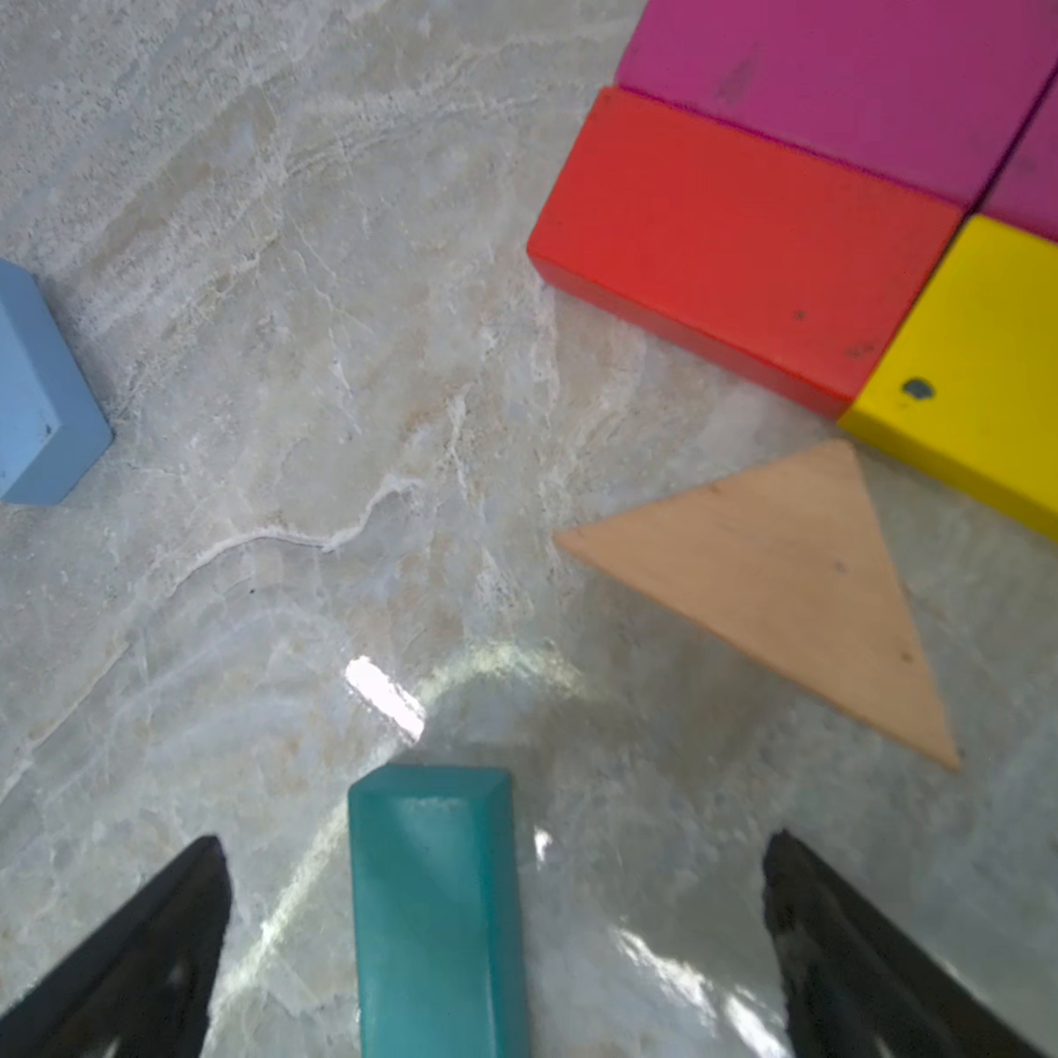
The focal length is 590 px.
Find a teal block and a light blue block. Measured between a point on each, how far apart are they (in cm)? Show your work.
Teal block: at (433, 861), depth ≈ 10.9 cm
Light blue block: at (40, 431), depth ≈ 14.7 cm
Gap across the image ≈ 12.9 cm
Depth gap = 14.7 - 10.9 = 3.8 cm
Straight-line distance = sqrt(gap across the image^2 + depth gap^2) = sqrt(12.9^2 + 3.8^2) = 13.4 cm
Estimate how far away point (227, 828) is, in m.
0.142
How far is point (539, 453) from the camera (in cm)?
12.1
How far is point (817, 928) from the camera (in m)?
0.079
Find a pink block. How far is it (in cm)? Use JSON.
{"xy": [904, 85], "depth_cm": 8.9}
